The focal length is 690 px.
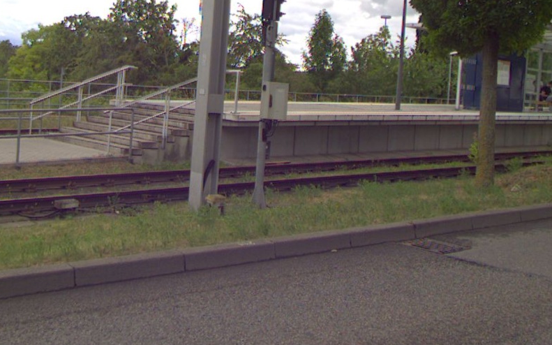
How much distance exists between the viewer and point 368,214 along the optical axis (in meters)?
8.05

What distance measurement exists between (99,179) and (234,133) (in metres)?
4.71

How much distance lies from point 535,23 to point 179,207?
605 cm

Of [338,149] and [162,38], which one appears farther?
[162,38]

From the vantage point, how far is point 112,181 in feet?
38.1

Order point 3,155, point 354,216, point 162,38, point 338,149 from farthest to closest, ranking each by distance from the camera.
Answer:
point 162,38, point 338,149, point 3,155, point 354,216

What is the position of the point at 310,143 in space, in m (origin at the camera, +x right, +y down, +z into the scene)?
(0.80, -0.71, 17.63)

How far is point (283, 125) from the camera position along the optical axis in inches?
666

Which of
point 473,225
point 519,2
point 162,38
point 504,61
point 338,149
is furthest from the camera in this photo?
point 162,38

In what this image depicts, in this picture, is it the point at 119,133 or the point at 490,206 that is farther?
the point at 119,133

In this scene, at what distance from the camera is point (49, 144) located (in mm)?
13660

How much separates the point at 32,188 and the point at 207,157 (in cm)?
318

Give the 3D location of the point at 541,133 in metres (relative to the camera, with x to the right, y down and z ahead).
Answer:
(8.85, -1.40, 26.01)

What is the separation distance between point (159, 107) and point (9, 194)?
4611 mm

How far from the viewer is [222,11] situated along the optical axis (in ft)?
30.8

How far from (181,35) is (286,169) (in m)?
56.7

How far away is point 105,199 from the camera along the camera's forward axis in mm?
10040

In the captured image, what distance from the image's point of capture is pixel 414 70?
45687 millimetres

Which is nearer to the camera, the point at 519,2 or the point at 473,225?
the point at 473,225

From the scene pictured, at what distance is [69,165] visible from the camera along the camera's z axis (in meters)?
12.3

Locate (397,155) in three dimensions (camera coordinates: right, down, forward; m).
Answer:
(2.82, -0.43, 17.64)

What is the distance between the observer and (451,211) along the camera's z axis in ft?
27.5

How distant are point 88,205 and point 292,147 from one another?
8139 mm
